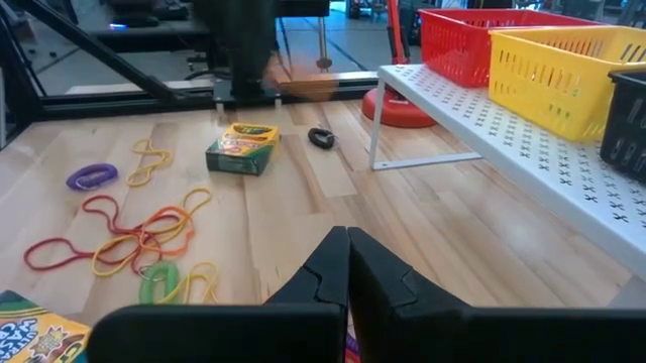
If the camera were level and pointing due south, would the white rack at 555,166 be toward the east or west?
West
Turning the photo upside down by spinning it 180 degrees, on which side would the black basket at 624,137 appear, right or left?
Left
